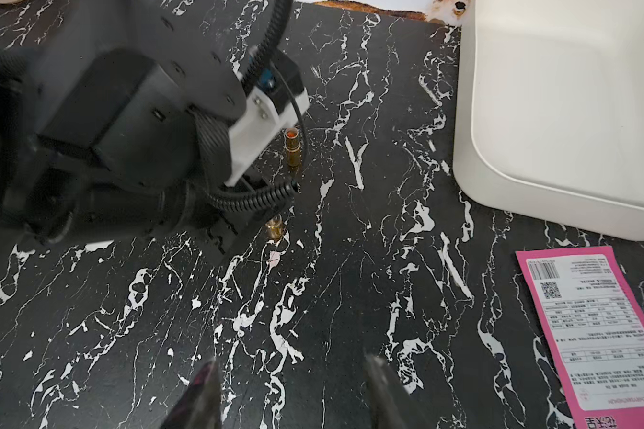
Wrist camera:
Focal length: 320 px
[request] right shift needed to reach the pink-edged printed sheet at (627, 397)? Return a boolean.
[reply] true
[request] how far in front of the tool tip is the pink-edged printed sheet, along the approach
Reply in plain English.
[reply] Along where the gripper points, the separation between its tips and the pink-edged printed sheet is 5.4 inches.
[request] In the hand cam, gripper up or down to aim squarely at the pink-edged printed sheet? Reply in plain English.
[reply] To line up on the pink-edged printed sheet, the camera view shows the gripper should go down.
